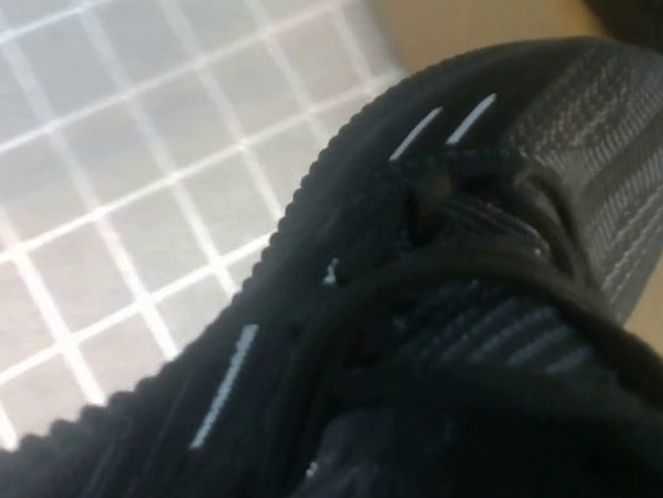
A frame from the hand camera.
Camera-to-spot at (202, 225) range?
about 375 mm
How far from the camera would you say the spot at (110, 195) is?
about 365 mm
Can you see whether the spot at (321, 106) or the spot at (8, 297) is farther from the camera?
the spot at (321, 106)
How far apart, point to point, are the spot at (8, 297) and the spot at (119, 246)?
about 54 mm
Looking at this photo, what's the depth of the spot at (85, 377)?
about 348 mm
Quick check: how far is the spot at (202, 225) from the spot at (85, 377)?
about 90 mm
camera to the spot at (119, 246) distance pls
about 362 mm
